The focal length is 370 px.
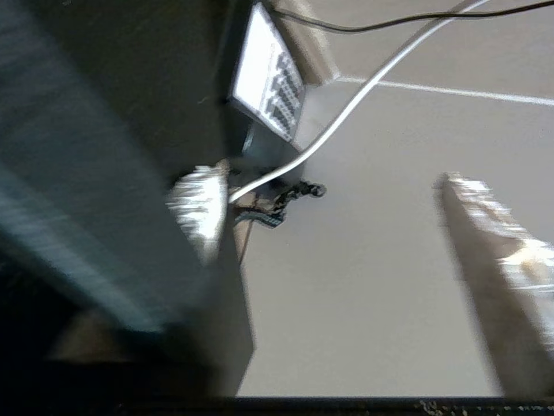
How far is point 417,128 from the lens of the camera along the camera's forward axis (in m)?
0.415

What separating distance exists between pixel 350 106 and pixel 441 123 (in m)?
0.105

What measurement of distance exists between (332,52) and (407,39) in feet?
0.300

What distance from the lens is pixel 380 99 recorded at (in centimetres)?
43.4

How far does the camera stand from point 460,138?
0.401 metres

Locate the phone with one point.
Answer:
(266,81)

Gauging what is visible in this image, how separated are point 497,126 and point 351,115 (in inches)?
6.43

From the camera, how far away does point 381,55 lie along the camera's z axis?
15.80 inches

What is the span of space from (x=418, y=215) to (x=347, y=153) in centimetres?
10.8

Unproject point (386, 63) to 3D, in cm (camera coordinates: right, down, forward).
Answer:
(12.4, -16.3, 41.1)

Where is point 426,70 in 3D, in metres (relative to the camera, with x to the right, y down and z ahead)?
(0.166, -0.153, 0.402)

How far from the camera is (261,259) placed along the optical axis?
455mm

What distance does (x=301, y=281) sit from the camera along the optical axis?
1.424ft

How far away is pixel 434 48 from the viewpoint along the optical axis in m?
0.366

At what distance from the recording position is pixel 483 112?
401mm
